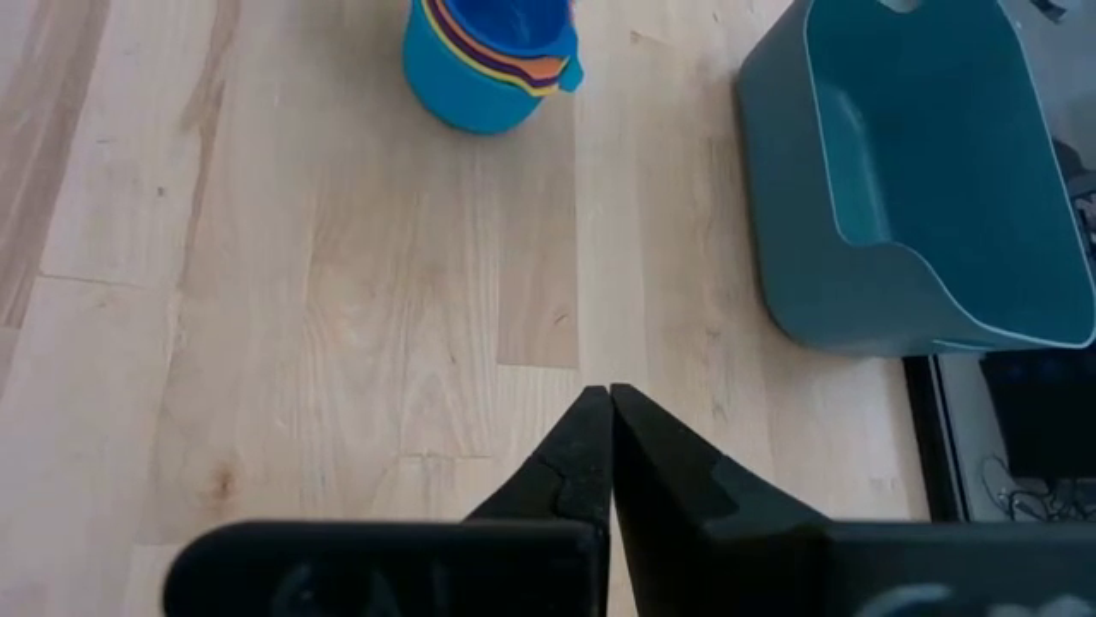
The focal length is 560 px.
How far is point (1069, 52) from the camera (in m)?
3.285
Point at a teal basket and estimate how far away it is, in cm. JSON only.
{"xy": [927, 189], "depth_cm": 44.1}
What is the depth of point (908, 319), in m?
0.299
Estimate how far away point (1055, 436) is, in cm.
184.0
